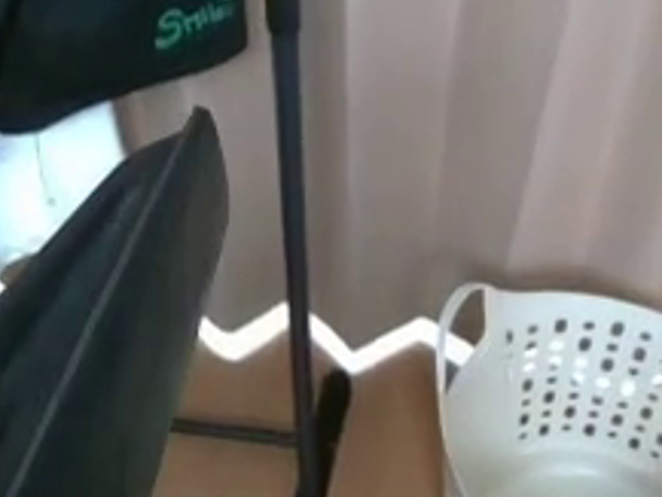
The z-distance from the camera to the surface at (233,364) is 1.5 m.
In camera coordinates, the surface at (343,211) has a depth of 1.3 m.
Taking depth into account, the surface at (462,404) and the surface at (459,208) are 0.3 m apart.
